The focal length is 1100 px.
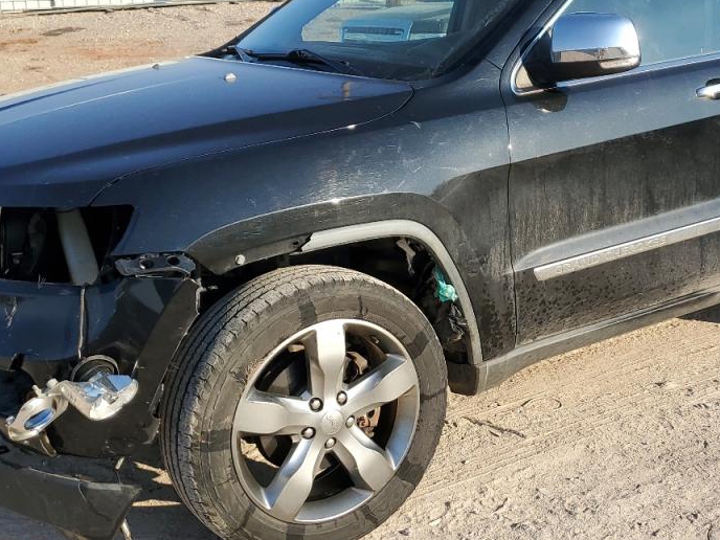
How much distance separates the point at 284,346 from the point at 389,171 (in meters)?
0.62

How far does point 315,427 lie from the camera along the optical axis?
10.7 ft

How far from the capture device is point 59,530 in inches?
124

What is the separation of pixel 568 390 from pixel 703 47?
1.50 metres

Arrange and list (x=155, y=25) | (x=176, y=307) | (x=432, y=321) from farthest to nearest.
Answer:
(x=155, y=25), (x=432, y=321), (x=176, y=307)

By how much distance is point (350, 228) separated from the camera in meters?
3.27

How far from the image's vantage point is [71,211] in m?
3.09

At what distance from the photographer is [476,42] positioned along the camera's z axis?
12.1 feet

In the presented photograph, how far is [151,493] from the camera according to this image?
385 centimetres

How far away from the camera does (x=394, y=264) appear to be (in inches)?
146

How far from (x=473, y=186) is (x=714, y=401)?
1.58m

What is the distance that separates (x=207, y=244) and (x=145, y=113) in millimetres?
633

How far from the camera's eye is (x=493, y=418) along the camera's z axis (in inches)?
170

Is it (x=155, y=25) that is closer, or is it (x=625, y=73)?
(x=625, y=73)

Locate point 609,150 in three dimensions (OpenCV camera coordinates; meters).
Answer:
(0.87, -0.42, 3.75)

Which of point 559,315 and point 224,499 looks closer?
point 224,499

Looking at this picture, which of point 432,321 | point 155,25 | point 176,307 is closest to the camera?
point 176,307

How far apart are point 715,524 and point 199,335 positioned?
1.72 metres

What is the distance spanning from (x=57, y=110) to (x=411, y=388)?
148 cm

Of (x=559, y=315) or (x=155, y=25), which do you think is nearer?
(x=559, y=315)

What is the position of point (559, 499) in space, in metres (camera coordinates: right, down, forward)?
(0.67, 0.77, 3.65)

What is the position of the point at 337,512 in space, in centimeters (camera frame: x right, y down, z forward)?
(-6, 73, 336)

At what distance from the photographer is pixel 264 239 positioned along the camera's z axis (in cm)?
316
